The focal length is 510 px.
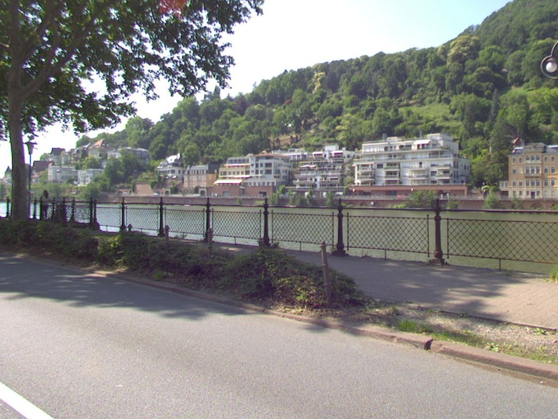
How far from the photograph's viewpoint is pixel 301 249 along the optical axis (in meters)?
12.7

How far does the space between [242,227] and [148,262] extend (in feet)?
14.8

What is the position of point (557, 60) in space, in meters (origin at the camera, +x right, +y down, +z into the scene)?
(4.60, -2.38, 8.02)

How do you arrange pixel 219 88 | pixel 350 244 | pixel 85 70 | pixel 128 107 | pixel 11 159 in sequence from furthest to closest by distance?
pixel 128 107
pixel 85 70
pixel 219 88
pixel 11 159
pixel 350 244

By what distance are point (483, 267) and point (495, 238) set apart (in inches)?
34.1

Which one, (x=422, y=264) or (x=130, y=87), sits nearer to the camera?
(x=422, y=264)

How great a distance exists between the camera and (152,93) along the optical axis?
80.9 feet

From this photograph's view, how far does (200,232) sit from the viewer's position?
15.5m

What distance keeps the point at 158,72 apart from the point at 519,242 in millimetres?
18978

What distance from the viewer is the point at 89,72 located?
1141 inches

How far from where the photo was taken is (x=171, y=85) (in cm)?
2415

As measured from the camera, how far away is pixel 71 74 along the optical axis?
3080cm

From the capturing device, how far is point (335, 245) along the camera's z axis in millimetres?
11953

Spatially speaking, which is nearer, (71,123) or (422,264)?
(422,264)

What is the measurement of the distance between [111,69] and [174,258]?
1844cm

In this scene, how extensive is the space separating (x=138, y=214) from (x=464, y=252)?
11990mm

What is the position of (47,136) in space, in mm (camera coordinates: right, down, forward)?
(-18833, -5803, 42220)

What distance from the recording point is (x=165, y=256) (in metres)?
9.45

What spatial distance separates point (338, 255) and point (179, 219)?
646cm

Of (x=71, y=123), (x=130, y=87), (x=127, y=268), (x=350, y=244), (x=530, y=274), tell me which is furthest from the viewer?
(x=71, y=123)

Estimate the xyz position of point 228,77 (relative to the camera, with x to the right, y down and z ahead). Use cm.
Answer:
(-222, -569, 2242)

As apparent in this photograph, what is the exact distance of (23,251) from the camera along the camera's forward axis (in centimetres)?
1395
